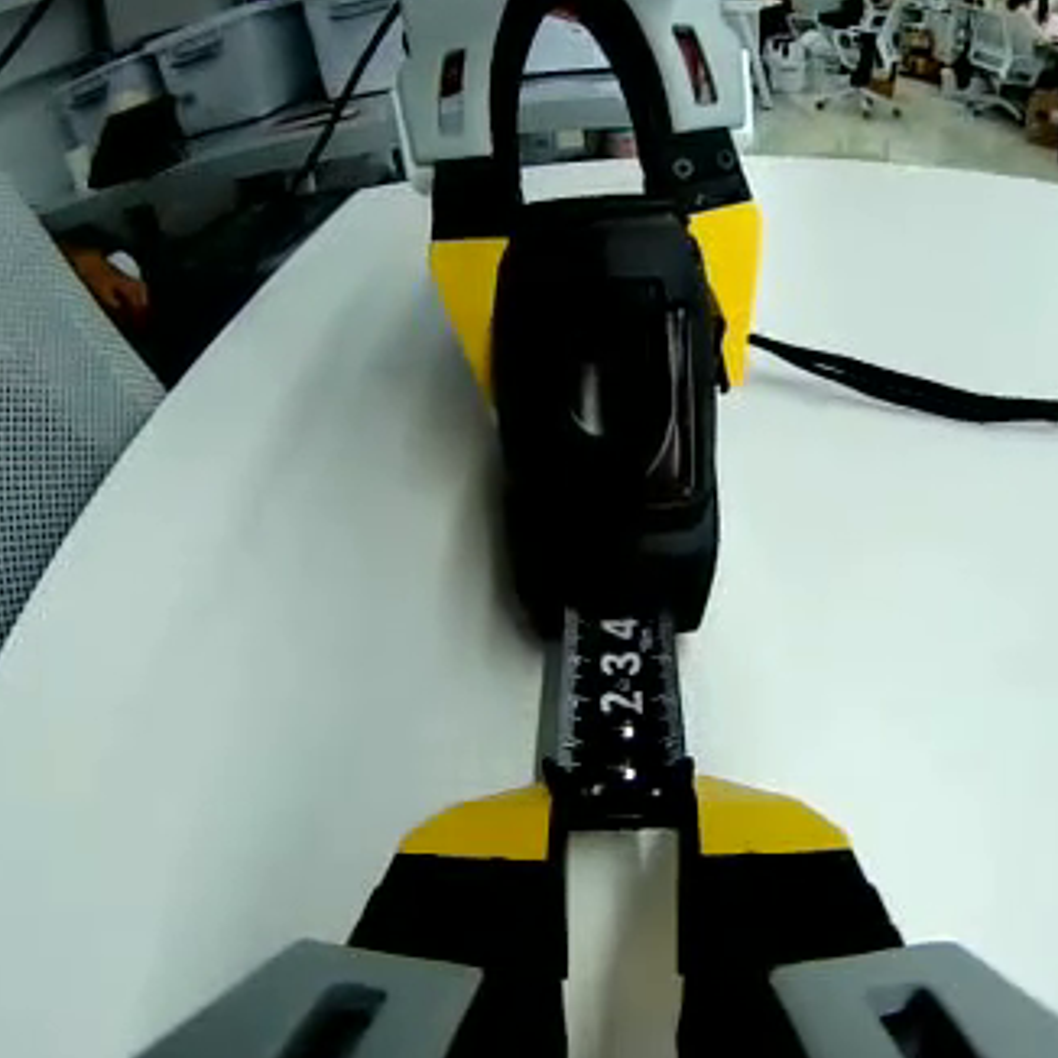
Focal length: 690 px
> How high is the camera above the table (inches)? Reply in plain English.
The camera is 5.5 inches above the table.
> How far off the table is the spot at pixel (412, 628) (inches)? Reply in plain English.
The spot at pixel (412, 628) is 0.0 inches above the table.
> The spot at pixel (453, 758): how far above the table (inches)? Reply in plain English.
Measured up from the table, the spot at pixel (453, 758) is at 0.0 inches.
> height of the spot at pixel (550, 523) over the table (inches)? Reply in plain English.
Measured up from the table, the spot at pixel (550, 523) is at 1.4 inches.
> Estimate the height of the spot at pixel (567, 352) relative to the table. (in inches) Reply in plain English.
Relative to the table, the height of the spot at pixel (567, 352) is 2.6 inches.
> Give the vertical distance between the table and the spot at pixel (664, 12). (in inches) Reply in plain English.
Relative to the table, the height of the spot at pixel (664, 12) is 5.1 inches.
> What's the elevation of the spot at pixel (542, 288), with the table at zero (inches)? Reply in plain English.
The spot at pixel (542, 288) is 3.0 inches above the table.
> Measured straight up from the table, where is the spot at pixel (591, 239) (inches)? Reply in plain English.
The spot at pixel (591, 239) is 3.3 inches above the table.
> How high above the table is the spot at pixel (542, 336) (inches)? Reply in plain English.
Relative to the table, the height of the spot at pixel (542, 336) is 2.7 inches.
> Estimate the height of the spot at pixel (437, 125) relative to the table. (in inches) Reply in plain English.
Measured up from the table, the spot at pixel (437, 125) is at 4.1 inches.
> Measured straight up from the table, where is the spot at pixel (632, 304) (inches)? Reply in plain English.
Relative to the table, the height of the spot at pixel (632, 304) is 2.9 inches.
